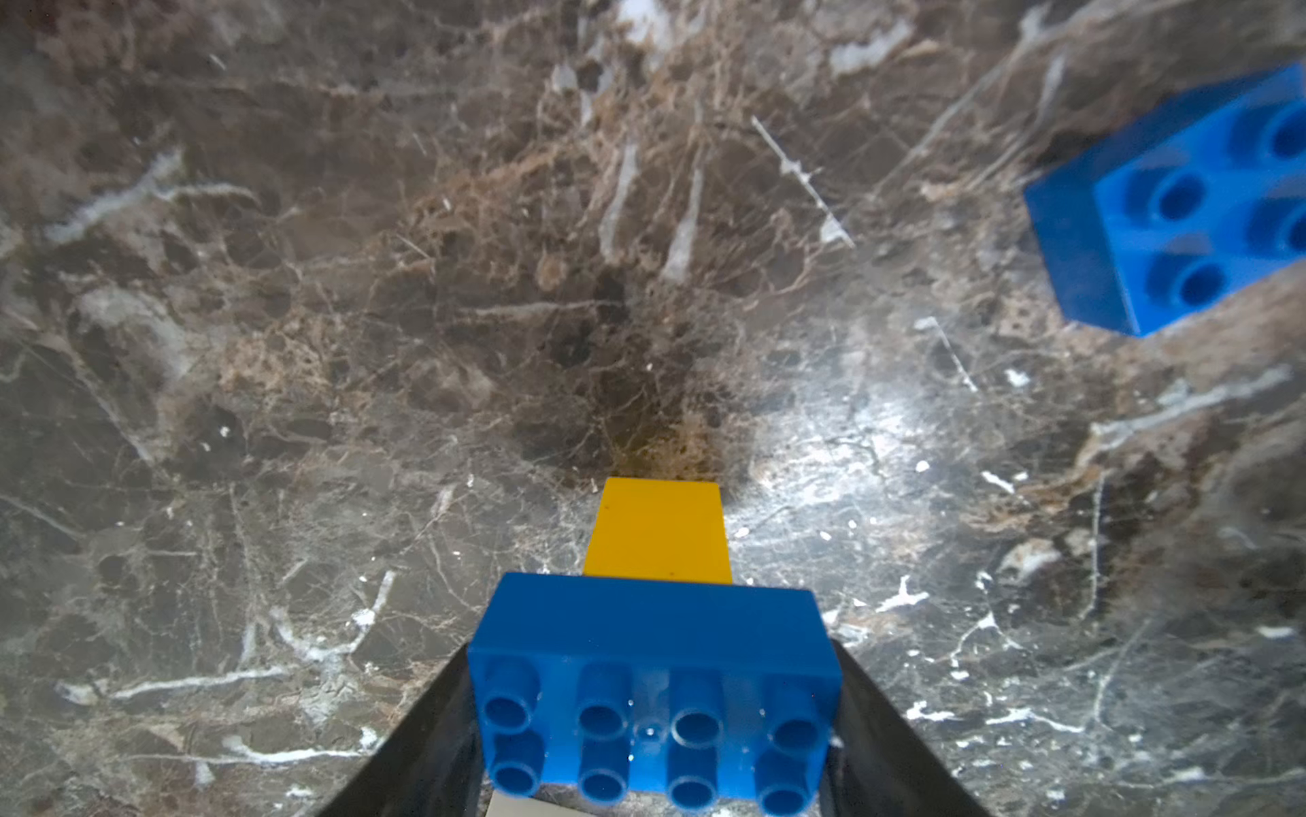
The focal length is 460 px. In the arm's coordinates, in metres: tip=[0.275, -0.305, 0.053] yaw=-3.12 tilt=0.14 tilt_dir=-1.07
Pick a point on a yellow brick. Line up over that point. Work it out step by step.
Yellow brick: at (658, 530)
Spot straight below the gripper: (648, 668)
Gap right in the picture ≈ 0.001 m
Gap up in the picture ≈ 0.018 m
Picture right, in the arm's axes = (cos(yaw), sin(yaw)) = (cos(-3.12), sin(-3.12)) = (-1.000, -0.022)
Picture up, in the arm's axes = (-sin(yaw), cos(yaw)) = (0.022, -1.000)
Move = gap right * picture right + gap up * picture up = 0.001 * (-1.000, -0.022) + 0.018 * (0.022, -1.000) = (-0.001, -0.018) m
New position = tip + move = (0.275, -0.305) + (-0.001, -0.018) = (0.274, -0.323) m
Length of the move = sqrt((-0.001)^2 + (-0.018)^2) = 0.018 m
Lined up before moving (within 0.02 m)? 0.018 < 0.02, so yes
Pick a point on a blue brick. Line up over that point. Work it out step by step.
Blue brick: at (654, 637)
Spot straight below the gripper: (648, 668)
Gap right in the picture ≈ 0.001 m
Gap up in the picture ≈ 0.017 m
Picture right, in the arm's axes = (cos(yaw), sin(yaw)) = (cos(-3.12), sin(-3.12)) = (-1.000, -0.022)
Picture up, in the arm's axes = (-sin(yaw), cos(yaw)) = (0.022, -1.000)
Move = gap right * picture right + gap up * picture up = 0.001 * (-1.000, -0.022) + 0.017 * (0.022, -1.000) = (-0.001, -0.017) m
New position = tip + move = (0.275, -0.305) + (-0.001, -0.017) = (0.274, -0.322) m
Length of the move = sqrt((-0.001)^2 + (-0.017)^2) = 0.017 m
Lined up before moving (within 0.02 m)? 0.017 < 0.02, so yes
